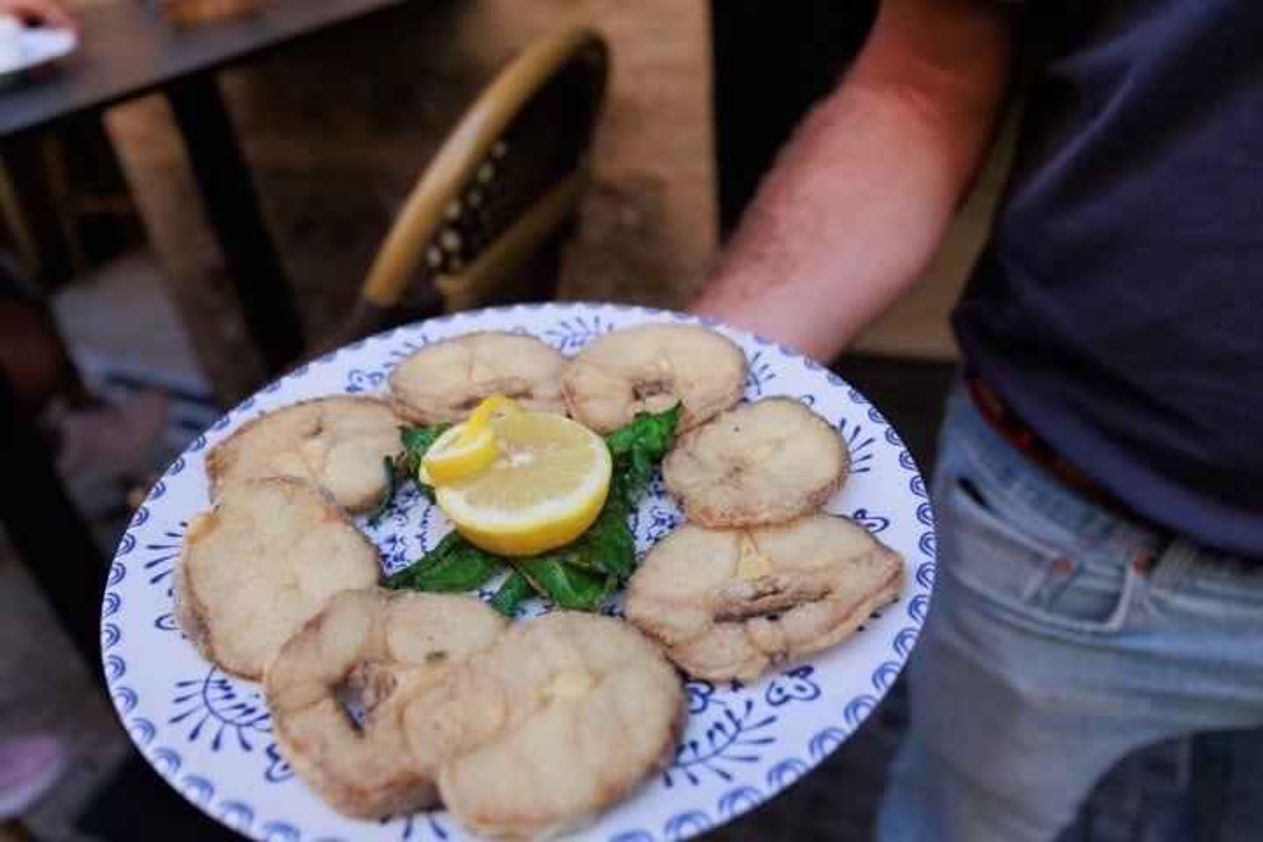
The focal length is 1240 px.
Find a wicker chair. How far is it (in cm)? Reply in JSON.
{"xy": [493, 193], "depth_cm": 124.5}
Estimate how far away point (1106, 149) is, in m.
0.823
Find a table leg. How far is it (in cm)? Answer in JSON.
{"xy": [237, 218], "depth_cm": 164.9}
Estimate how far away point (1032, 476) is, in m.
0.917
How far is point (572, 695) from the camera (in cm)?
66.1
